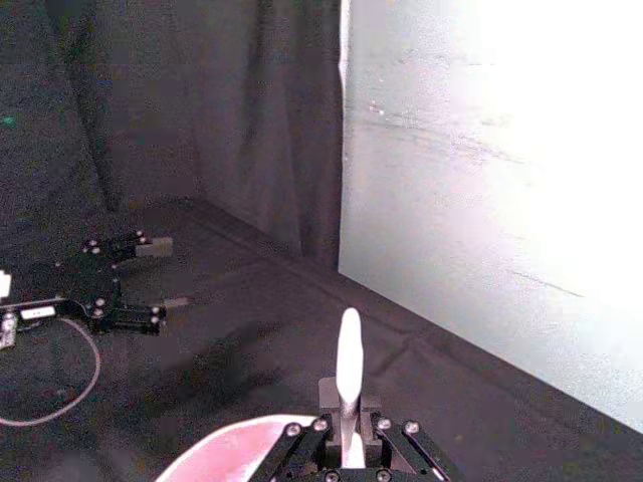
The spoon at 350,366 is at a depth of 14.8 cm.
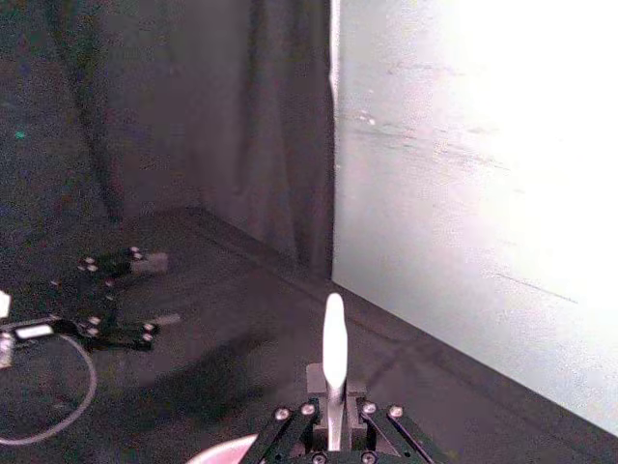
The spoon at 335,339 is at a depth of 15.1 cm.
